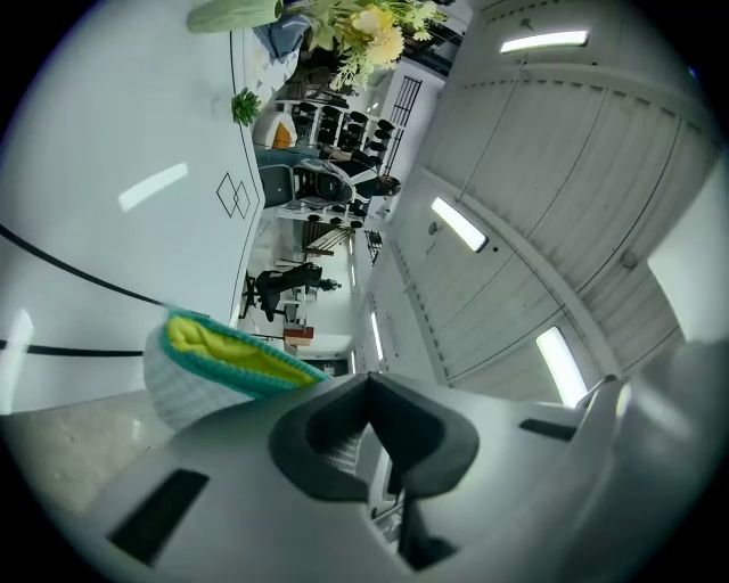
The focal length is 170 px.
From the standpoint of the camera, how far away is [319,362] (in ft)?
16.363

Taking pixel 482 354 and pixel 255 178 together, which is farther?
pixel 482 354

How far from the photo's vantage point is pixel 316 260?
526.7cm

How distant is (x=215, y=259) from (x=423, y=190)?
12.196 feet

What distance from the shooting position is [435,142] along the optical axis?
2583 millimetres

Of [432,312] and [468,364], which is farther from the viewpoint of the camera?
[432,312]

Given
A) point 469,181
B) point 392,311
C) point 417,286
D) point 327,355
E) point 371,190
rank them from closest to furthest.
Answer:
point 371,190
point 469,181
point 417,286
point 392,311
point 327,355

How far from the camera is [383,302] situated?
462.9 centimetres

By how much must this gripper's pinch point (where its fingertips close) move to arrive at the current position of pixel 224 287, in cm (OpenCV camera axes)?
(-38.1, -6.2, 27.3)

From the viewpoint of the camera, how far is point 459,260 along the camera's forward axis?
222.1cm

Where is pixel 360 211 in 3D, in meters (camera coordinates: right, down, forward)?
(-0.098, -1.516, 3.101)

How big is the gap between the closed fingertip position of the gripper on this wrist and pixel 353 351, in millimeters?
5316

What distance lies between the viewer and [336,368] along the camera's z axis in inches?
198.03

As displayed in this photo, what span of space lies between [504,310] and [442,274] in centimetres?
115.4

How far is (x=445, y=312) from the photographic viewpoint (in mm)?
2411

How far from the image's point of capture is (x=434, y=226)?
2.214 m

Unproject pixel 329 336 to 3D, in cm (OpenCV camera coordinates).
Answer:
(-100.1, 128.2, 465.3)

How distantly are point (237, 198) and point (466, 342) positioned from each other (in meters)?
2.474

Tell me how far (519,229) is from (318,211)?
3.094 meters

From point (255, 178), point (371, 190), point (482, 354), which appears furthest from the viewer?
point (482, 354)

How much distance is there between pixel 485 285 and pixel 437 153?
2.698 metres

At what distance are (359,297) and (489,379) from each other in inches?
157.52

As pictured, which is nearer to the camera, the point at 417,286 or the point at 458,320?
the point at 458,320

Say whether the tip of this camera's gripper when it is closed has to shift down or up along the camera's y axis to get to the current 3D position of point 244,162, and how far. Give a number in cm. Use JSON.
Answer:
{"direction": "up", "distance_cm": 41.1}

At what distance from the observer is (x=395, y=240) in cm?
420.2

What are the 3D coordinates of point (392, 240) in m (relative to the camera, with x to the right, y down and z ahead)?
(0.673, -1.257, 4.204)

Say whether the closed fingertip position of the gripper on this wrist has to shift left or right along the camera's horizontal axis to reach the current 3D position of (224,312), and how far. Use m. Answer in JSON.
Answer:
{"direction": "left", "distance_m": 0.386}
